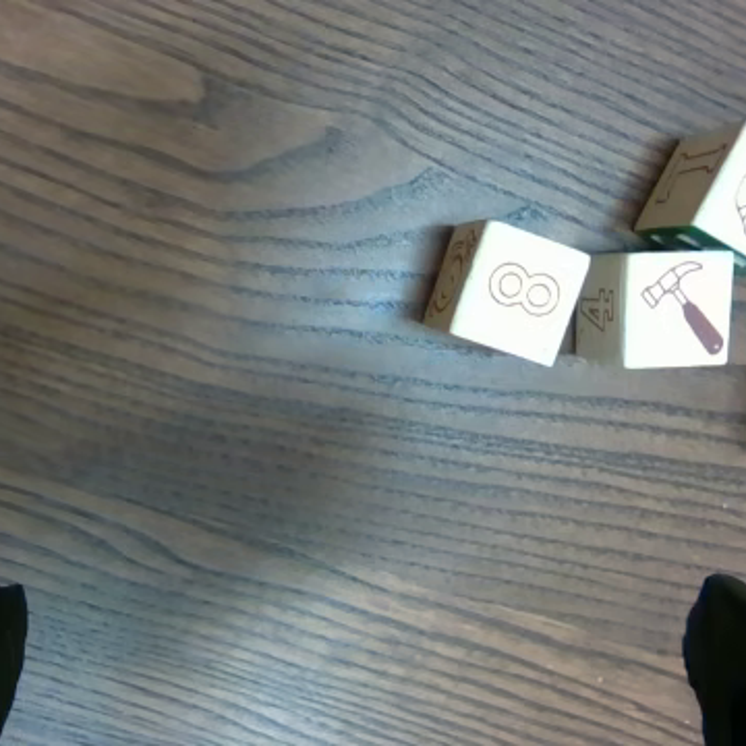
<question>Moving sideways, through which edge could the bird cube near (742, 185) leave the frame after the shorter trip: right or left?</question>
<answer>Right.</answer>
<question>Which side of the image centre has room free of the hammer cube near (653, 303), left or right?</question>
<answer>Left.</answer>
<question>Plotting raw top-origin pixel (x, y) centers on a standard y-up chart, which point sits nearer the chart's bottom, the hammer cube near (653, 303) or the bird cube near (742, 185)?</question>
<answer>The bird cube.</answer>
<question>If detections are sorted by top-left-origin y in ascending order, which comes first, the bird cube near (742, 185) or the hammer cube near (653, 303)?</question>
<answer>The bird cube.</answer>
